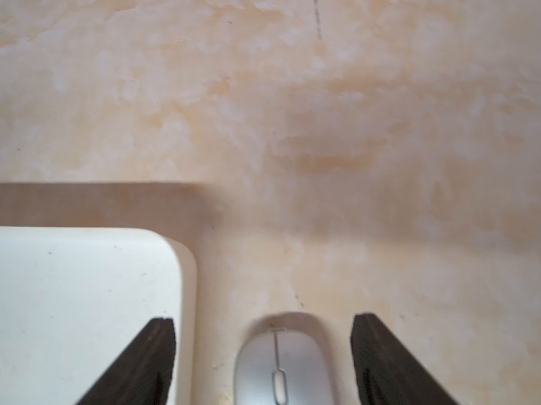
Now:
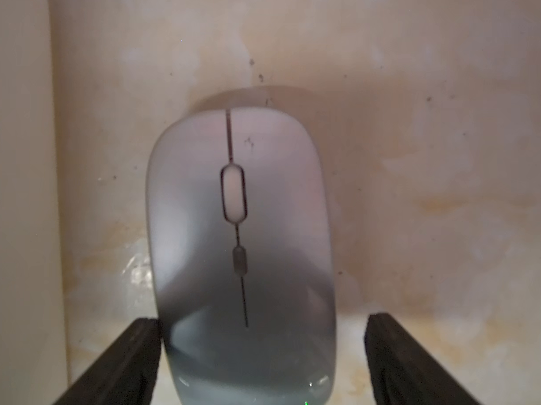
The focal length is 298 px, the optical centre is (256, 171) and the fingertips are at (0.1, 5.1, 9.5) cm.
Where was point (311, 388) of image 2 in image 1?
out of view
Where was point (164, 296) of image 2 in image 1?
out of view
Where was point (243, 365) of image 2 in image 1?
out of view
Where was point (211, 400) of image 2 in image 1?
out of view
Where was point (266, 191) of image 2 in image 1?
[297, 382]
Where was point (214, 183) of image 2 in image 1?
[269, 382]
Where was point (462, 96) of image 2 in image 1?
[422, 314]
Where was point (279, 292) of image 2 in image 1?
out of view
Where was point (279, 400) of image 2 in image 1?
out of view
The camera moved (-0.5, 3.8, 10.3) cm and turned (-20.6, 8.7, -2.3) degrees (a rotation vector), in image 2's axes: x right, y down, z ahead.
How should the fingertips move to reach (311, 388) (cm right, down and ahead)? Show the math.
Same point in image 1: out of view, so can't triangulate
Depth ≈ 8.9 cm
Right of the camera ≈ 1.6 cm
Down from the camera ≈ 6.0 cm
Offset = (right, down, depth) - fingertips = (1.6, 6.0, 8.9) - (0.1, 5.1, 9.5) = (1.5, 0.9, -0.6) cm
Between the fingers? yes
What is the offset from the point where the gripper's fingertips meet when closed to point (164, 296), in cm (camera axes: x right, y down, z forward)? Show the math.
Same point in image 1: out of view, so can't triangulate
Depth ≈ 8.7 cm
Right of the camera ≈ -2.7 cm
Down from the camera ≈ 3.4 cm
Offset = (right, down, depth) - fingertips = (-2.7, 3.4, 8.7) - (0.1, 5.1, 9.5) = (-2.8, -1.7, -0.8) cm
Between the fingers? no
